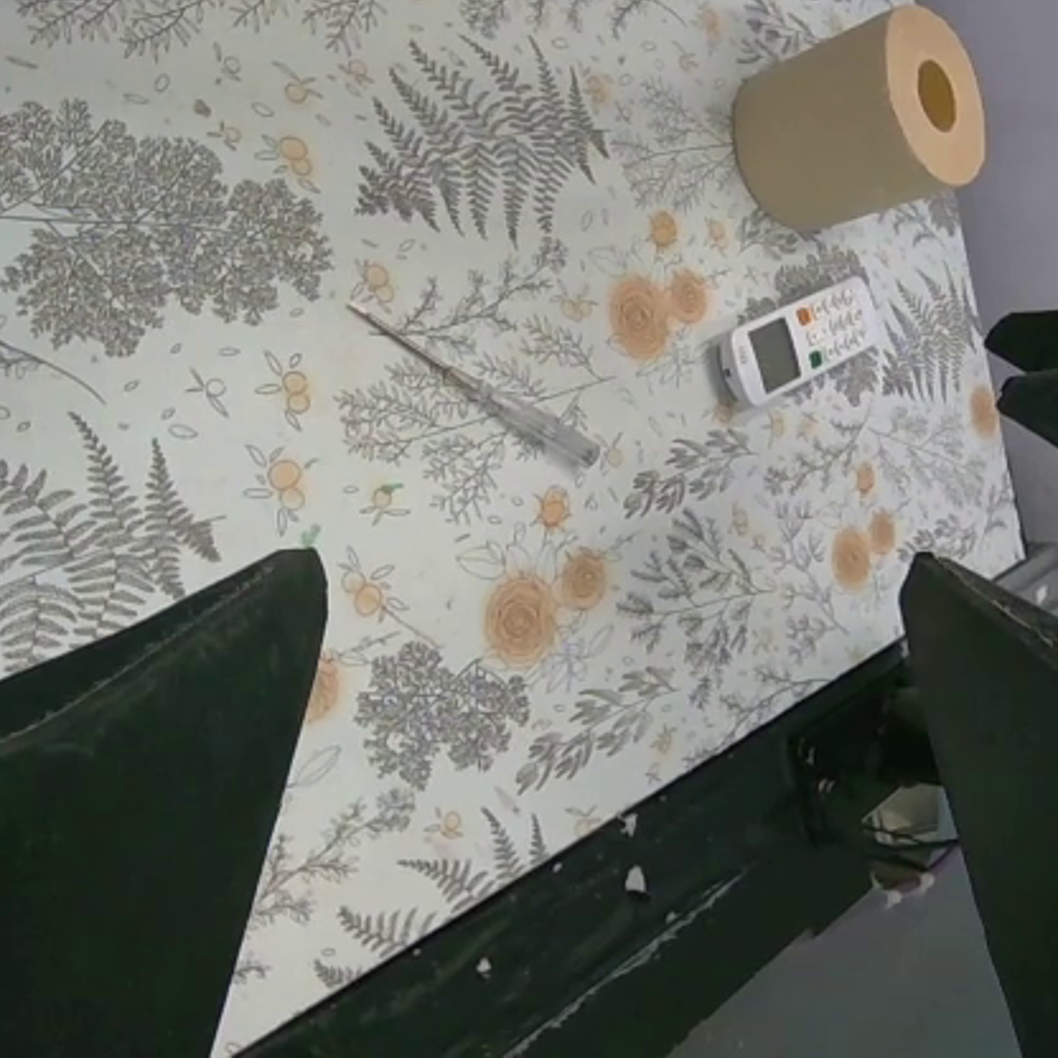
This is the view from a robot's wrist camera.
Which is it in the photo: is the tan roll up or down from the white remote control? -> up
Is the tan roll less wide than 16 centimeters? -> Yes.
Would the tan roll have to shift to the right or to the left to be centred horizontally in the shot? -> left
